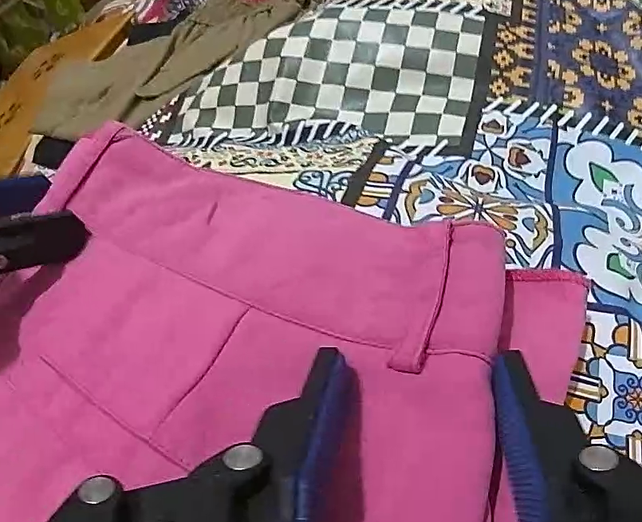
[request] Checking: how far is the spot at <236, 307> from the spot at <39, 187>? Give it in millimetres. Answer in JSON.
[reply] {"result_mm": 130}
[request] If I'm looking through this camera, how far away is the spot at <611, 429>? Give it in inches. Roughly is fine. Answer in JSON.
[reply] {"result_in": 5}
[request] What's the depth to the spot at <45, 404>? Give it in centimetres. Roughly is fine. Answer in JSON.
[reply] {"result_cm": 14}
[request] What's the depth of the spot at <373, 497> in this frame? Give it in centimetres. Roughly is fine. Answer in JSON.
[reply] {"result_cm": 10}
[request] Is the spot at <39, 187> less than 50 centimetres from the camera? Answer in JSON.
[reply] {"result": true}
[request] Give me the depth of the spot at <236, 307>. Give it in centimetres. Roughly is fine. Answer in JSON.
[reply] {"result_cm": 14}
